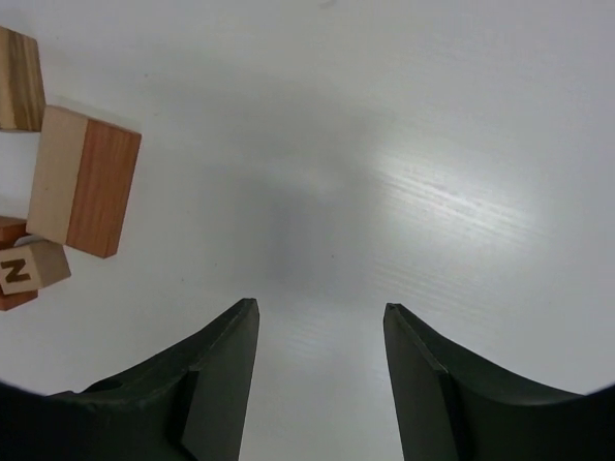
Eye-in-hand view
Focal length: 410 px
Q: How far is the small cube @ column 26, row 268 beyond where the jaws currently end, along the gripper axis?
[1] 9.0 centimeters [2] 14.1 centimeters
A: 1
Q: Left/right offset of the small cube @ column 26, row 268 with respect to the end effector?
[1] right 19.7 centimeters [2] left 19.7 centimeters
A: 2
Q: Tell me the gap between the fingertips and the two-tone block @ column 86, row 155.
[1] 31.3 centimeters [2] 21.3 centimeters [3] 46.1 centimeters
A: 2
